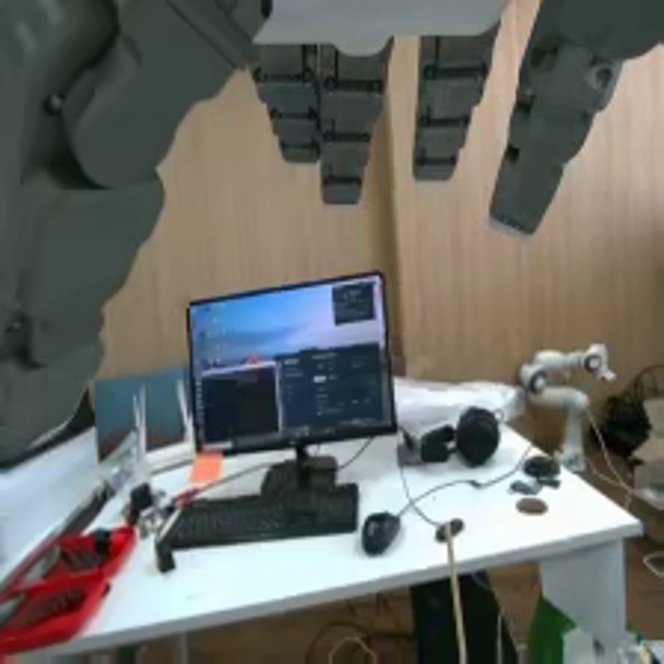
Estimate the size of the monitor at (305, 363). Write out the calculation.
Physical size ≈ 51.4 cm
Edges: (194, 377), (386, 353)
Size in pixels = √((386 − 194)² + (377 − 353)²) = 193 px
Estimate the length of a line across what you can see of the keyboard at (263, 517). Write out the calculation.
Physical size ≈ 43.4 cm
Edges: (169, 529), (357, 507)
Size in pixels = √((357 − 169)² + (529 − 507)²) = 189 px
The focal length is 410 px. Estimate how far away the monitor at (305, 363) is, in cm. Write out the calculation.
Distance from the camera = focal length × physical size ÷ size in pixels = 410 × 51.4 ÷ 193 = 109.2 cm
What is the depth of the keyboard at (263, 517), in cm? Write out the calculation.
Distance from the camera = focal length × physical size ÷ size in pixels = 410 × 43.4 ÷ 189 = 94.1 cm
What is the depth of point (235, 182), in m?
2.738
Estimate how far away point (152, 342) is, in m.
2.751
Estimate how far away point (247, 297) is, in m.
1.092
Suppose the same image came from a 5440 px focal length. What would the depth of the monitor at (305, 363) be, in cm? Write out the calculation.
Distance from the camera = focal length × physical size ÷ size in pixels = 5440 × 51.4 ÷ 193 = 1448.8 cm
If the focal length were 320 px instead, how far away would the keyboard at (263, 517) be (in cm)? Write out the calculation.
Distance from the camera = focal length × physical size ÷ size in pixels = 320 × 43.4 ÷ 189 = 73.5 cm
